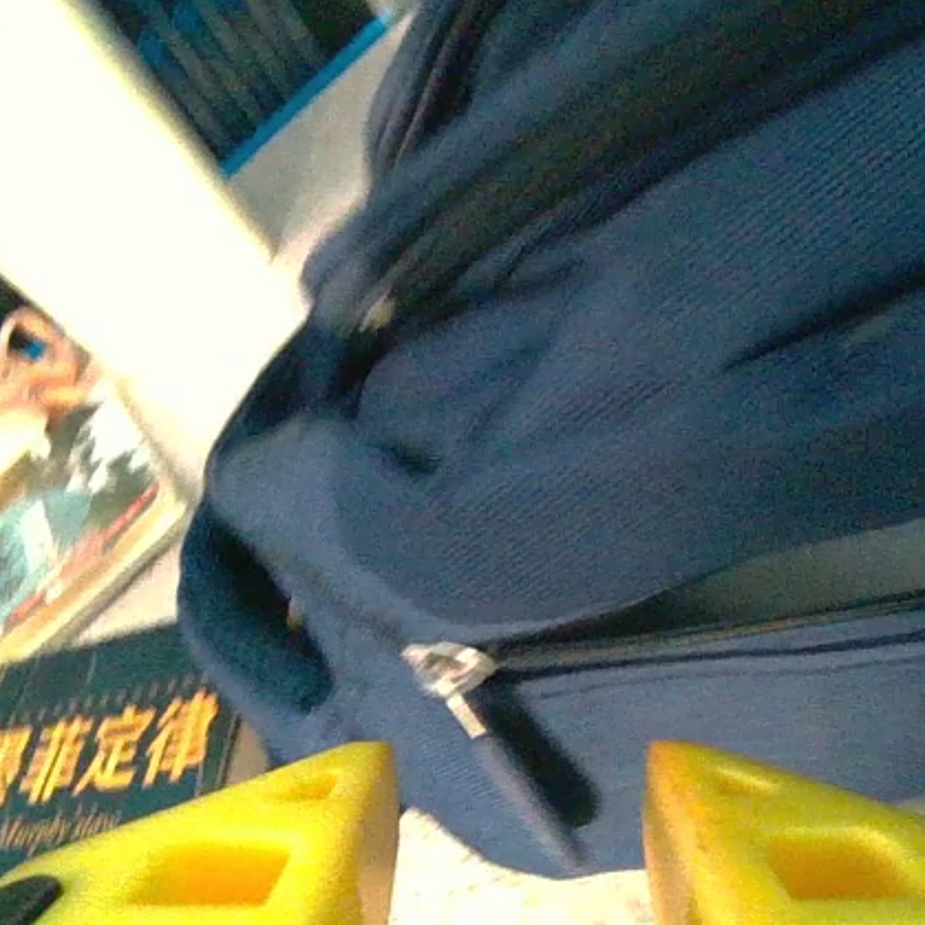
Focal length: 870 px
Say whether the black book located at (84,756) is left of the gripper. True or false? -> true
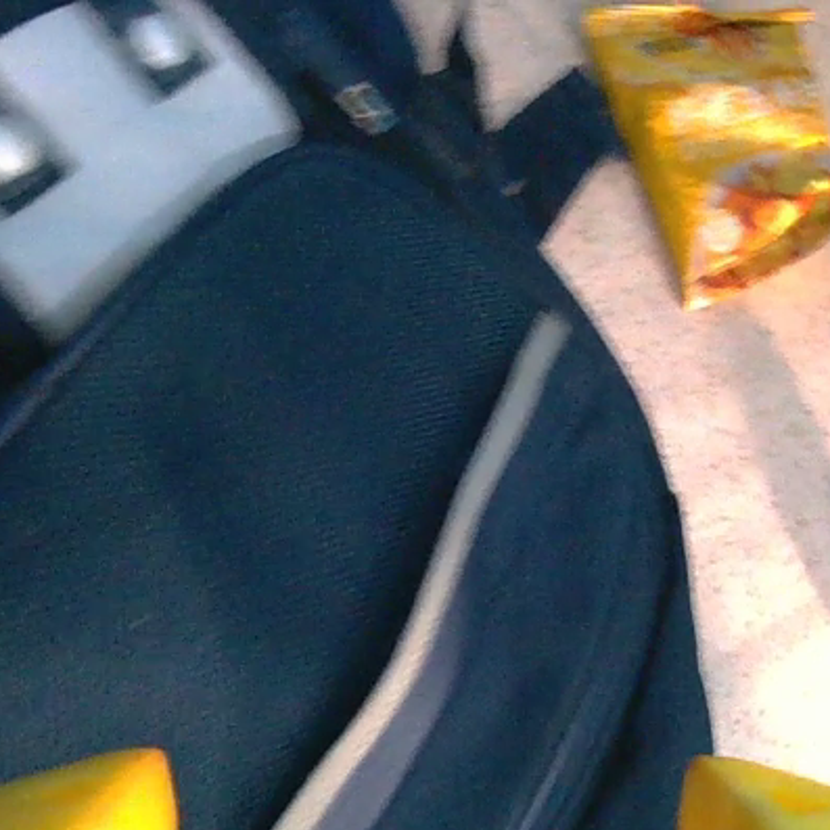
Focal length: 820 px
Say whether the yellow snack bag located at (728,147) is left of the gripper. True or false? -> false
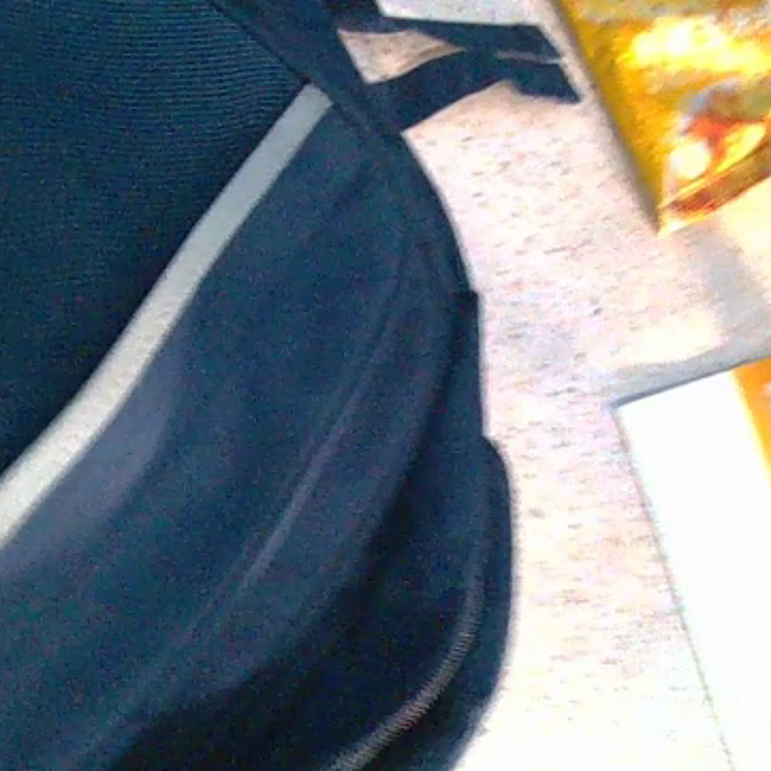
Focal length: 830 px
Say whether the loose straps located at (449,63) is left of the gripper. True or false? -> false
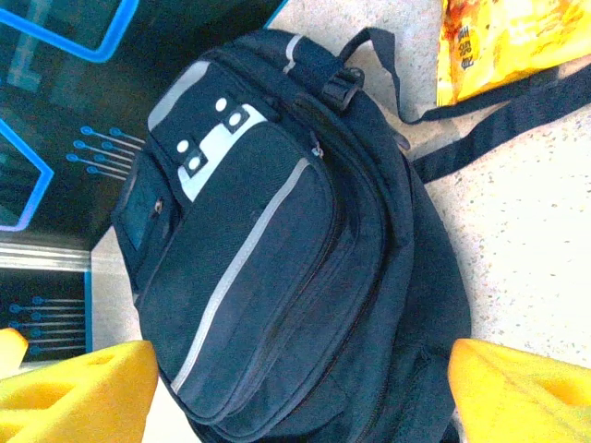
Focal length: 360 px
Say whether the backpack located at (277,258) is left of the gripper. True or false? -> true
